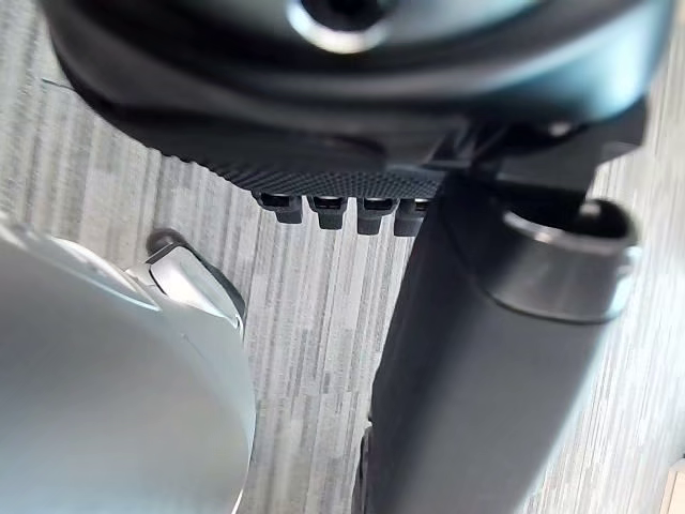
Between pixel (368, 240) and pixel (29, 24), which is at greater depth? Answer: pixel (368, 240)
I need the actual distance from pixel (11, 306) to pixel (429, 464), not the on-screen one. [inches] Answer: 4.8 inches
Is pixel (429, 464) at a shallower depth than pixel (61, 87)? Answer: yes
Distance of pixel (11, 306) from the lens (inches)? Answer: 3.6 inches
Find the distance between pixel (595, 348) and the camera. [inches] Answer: 1.8 inches
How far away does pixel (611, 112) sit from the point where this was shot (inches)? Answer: 1.7 inches
